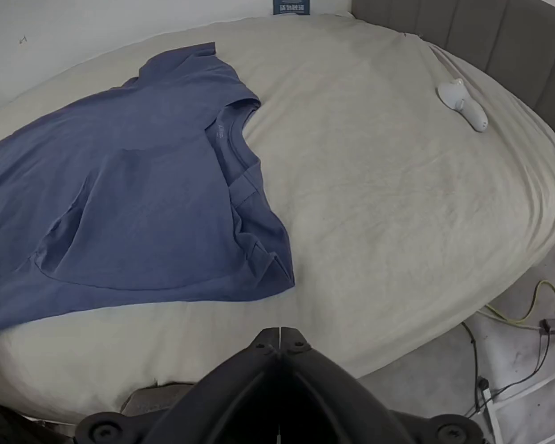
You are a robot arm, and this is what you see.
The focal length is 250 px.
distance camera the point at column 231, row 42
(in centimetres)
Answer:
Maybe 54.4 centimetres.
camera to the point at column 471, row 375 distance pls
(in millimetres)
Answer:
505 millimetres or so.
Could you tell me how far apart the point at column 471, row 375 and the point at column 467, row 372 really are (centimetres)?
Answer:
Somewhere around 2.0 centimetres.
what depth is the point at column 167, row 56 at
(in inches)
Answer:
The camera is 18.0 inches from the point at column 167, row 56.
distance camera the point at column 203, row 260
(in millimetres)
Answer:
204 millimetres, roughly.
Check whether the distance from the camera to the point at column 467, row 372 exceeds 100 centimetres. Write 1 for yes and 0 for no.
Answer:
0
